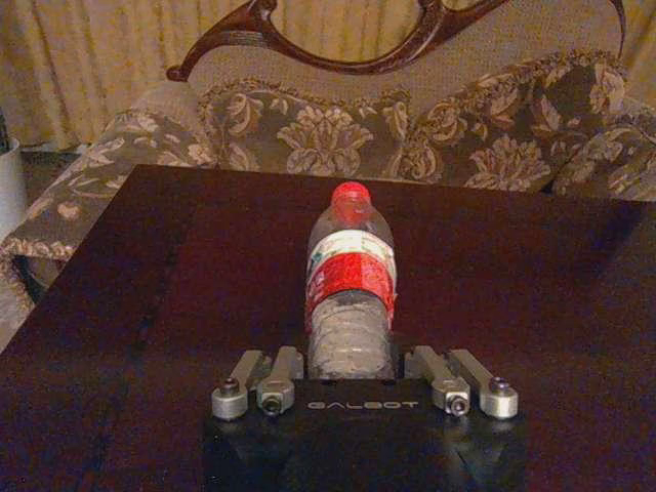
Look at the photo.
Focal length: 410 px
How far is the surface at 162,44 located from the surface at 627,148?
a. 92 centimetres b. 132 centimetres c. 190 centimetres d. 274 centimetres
c.
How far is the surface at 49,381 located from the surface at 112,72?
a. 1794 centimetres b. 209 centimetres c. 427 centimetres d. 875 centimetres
b.
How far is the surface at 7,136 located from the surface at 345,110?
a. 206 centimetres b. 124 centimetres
b.
